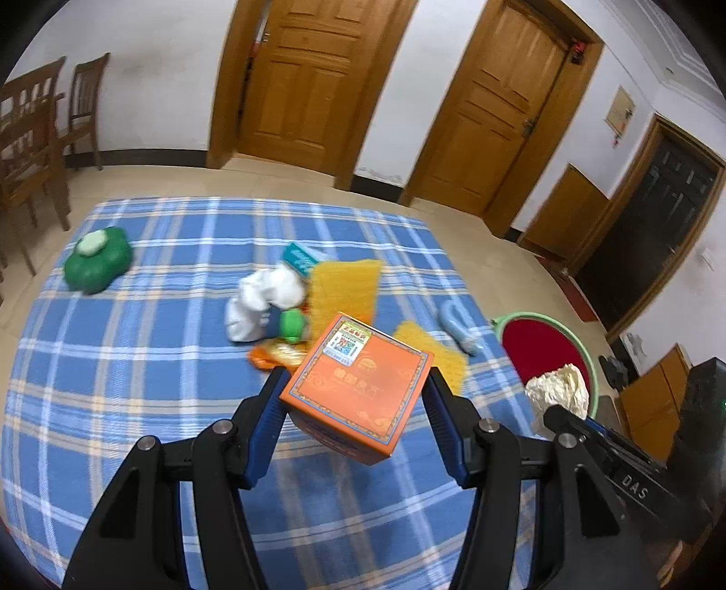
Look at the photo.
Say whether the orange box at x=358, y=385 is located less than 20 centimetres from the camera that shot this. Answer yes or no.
Yes
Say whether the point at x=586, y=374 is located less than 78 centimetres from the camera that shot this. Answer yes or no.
Yes
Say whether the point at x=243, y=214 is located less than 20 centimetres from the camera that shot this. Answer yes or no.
No
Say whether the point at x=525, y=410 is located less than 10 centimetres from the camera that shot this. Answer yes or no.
No
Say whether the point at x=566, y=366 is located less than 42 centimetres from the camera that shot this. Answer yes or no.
Yes
